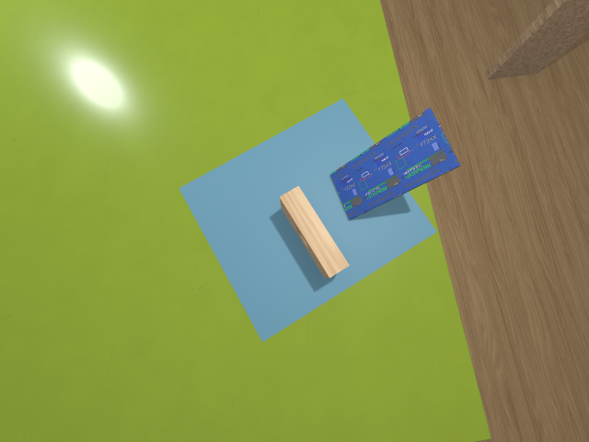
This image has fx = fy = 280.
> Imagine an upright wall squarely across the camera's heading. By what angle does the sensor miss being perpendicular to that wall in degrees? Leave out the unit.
11
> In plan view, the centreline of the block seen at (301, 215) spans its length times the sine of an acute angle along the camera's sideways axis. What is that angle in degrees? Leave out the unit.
33
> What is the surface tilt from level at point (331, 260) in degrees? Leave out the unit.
0
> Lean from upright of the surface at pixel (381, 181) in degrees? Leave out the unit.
44
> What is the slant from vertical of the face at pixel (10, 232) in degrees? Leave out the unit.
90
